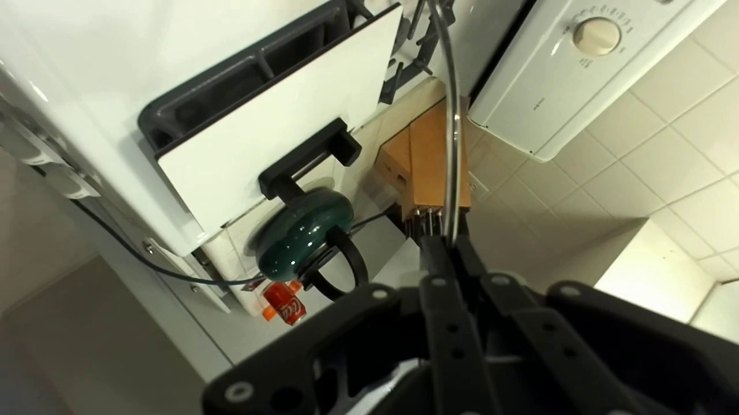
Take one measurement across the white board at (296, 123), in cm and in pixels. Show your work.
Actual size ≈ 30.1 cm
Opposite edges: (181, 198), (386, 65)
Size in the image = √((386 - 181)² + (198 - 65)²) = 244 px
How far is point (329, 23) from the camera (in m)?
0.438
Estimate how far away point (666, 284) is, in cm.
74.7
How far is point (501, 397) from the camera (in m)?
0.084
